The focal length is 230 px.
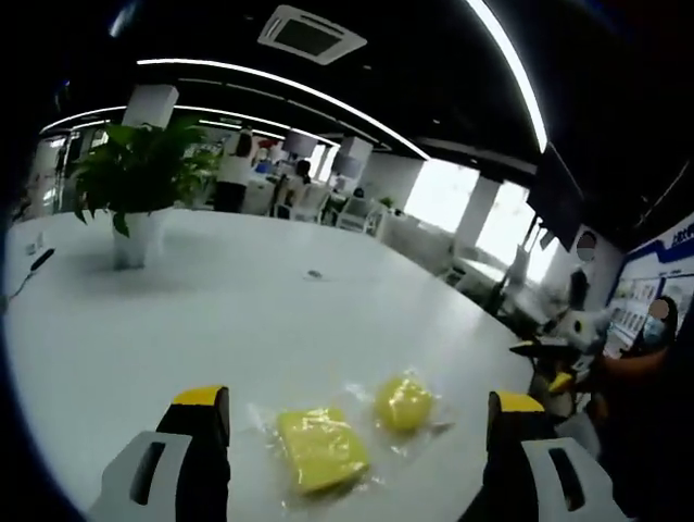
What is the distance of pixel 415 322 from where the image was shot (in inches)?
21.85

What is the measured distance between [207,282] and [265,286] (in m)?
0.130

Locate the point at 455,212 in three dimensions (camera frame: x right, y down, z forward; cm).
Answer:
(240.5, -113.0, 468.3)

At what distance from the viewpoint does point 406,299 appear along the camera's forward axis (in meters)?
0.678

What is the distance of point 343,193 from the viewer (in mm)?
3906

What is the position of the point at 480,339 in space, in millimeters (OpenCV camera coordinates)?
(402, 230, 580)

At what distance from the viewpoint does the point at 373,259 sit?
97.1 cm

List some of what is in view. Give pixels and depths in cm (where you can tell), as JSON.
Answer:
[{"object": "round block", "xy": [404, 402], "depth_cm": 24.4}, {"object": "potted plant", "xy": [136, 175]}, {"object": "square block", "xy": [320, 446], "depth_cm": 16.3}, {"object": "white table", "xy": [217, 317], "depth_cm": 33.4}]

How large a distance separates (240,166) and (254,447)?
2607 mm

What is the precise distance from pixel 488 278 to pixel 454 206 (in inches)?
130.43

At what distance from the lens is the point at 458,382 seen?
37.1 cm

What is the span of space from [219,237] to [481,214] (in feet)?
16.220

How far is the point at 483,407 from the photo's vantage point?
311 mm

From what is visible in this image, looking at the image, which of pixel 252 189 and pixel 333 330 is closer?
pixel 333 330

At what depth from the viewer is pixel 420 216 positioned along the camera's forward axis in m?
5.291

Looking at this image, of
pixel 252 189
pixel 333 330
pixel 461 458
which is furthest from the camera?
pixel 252 189

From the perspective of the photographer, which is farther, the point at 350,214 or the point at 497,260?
the point at 497,260

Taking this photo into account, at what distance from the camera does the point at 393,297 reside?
0.664 meters
